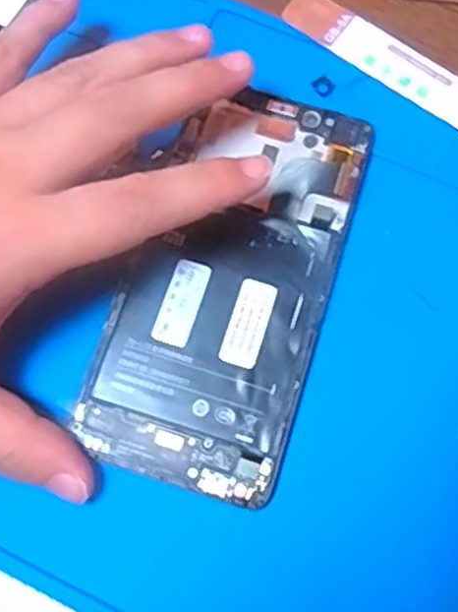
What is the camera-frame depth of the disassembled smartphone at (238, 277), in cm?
27.1
